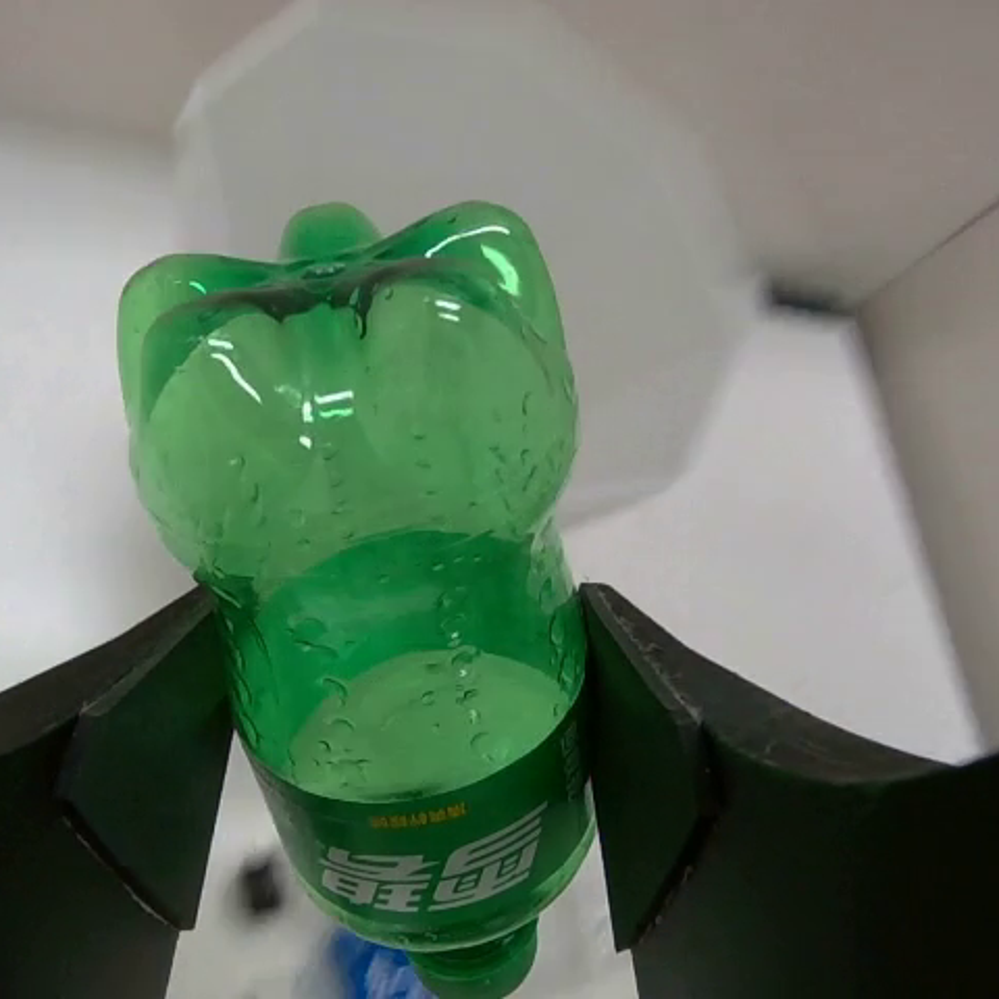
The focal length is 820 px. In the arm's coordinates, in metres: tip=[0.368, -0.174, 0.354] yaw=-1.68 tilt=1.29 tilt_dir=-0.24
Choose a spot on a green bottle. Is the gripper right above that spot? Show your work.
Green bottle: pixel (352, 411)
Where the gripper would land: (410, 599)
Offset right in the image ≈ -0.028 m
Offset up in the image ≈ 0.008 m
Image right, in the arm's axes = (cos(yaw), sin(yaw)) = (cos(-1.68), sin(-1.68)) = (-0.109, -0.994)
Image up, in the arm's axes = (-sin(yaw), cos(yaw)) = (0.994, -0.109)
Move = offset right × image right + offset up × image up = -0.028 × (-0.109, -0.994) + 0.008 × (0.994, -0.109) = (0.011, 0.027) m
Target = tip + move = (0.368, -0.174) + (0.011, 0.027) = (0.379, -0.147) m
Length of the move = √(0.011² + 0.027²) = 0.029 m
Lined up (within 0.02 m)? 0.029 ≥ 0.02, so no
